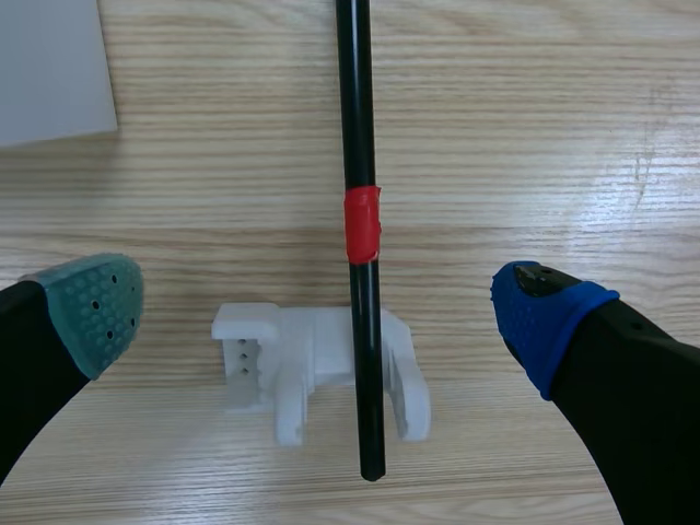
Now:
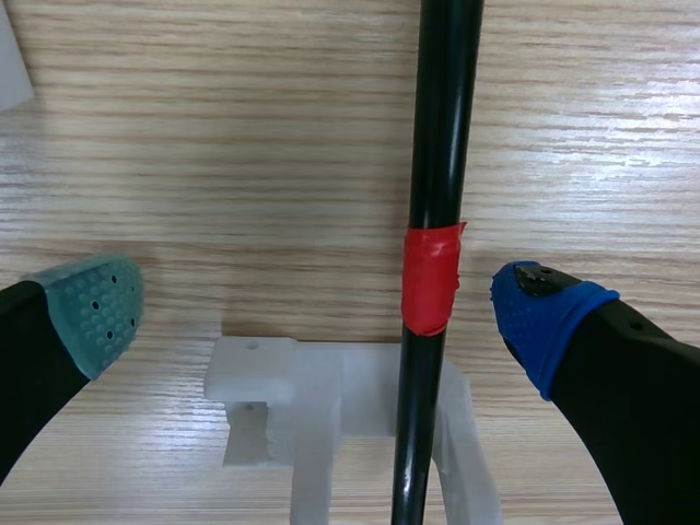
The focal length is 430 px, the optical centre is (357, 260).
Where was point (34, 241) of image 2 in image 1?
[98, 230]
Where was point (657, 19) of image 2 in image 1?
[483, 72]
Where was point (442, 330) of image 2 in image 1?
[374, 259]
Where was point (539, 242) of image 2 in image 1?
[446, 219]
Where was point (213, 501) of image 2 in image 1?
[212, 488]
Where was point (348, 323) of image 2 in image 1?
[318, 291]
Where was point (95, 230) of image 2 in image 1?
[141, 220]
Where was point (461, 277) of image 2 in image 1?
[395, 249]
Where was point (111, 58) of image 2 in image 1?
[165, 106]
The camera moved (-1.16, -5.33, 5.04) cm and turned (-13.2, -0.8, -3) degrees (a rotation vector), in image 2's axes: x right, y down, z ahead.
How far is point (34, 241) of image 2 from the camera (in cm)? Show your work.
Same point in image 1: (98, 230)
Lens distortion: small
Without the rotation = (98, 230) rotated by (13.2, 0.8, 3) degrees = (99, 113)
Disparity in y = 113 - 241 = -128 px
Pixels from centre = 113 - 260 = -147 px
Depth = (focal length × move down - pixels from centre × move ahead) / disparity = (430 × (-5.33) - (-147) × 5.04) / (-128) = (-2291.9 - (-740.88)) / (-128) = -1551.02 / (-128) = 12.1 cm
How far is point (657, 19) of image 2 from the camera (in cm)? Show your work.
Same point in image 1: (483, 72)
Lens distortion: small
Without the rotation = (483, 72) rotated by (13.2, 0.8, 3) degrees = (522, -55)
Disparity in x = 522 - 657 = -135 px
Pixels from centre = 522 - 357 = 165 px
Depth = (focal length × move right - pixels from centre × move ahead) / disparity = (430 × (-1.16) - 165 × 5.04) / (-135) = (-498.8 - 831.6) / (-135) = -1330.4 / (-135) = 9.9 cm
